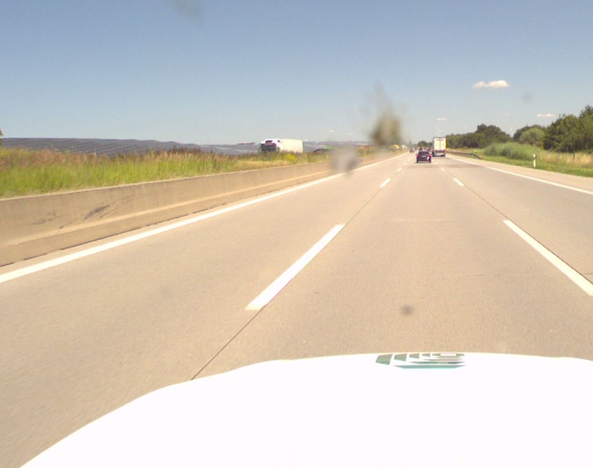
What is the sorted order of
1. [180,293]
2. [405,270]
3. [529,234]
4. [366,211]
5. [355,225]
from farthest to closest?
1. [366,211]
2. [355,225]
3. [529,234]
4. [405,270]
5. [180,293]

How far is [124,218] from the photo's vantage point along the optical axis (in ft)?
39.1

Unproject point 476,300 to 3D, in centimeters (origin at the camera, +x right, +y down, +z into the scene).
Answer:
(183, 67, 541)

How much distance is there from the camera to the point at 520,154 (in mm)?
62776

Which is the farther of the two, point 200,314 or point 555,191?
point 555,191

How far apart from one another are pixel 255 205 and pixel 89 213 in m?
6.01

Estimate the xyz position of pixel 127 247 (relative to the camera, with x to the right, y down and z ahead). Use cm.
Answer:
(-263, 15, 986)

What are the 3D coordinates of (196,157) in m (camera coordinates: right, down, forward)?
(-2.71, -2.20, 16.37)

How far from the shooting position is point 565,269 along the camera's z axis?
253 inches

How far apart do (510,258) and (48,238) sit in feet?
23.6

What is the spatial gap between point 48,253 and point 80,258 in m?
0.96

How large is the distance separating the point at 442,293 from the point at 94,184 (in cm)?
796

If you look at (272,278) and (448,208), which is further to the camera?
(448,208)

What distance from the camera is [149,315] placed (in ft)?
18.9

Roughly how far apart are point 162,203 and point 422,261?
7859 mm

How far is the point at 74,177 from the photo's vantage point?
11.3m

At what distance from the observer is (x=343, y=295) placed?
6.08m

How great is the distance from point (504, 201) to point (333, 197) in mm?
5776

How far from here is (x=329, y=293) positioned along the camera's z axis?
6.12 metres

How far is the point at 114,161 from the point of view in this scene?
501 inches

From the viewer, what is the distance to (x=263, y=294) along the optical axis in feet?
20.3

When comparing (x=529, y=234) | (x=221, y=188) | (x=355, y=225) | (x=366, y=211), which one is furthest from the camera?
(x=221, y=188)
